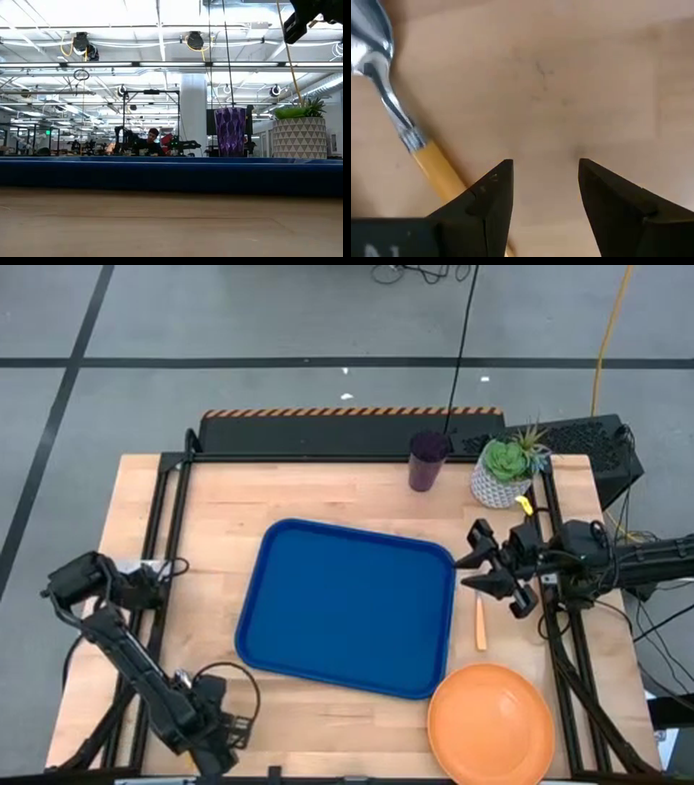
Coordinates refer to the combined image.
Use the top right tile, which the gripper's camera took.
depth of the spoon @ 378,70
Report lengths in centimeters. Roughly 9.8 centimeters.
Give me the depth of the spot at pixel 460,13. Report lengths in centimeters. Roughly 8.6 centimeters.
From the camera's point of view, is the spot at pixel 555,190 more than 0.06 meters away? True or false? True.
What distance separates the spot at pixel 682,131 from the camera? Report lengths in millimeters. Roughly 97 millimeters.
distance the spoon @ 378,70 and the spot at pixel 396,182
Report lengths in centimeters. Roughly 6.1 centimeters.
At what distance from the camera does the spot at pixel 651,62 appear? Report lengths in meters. Roughly 0.087 meters.
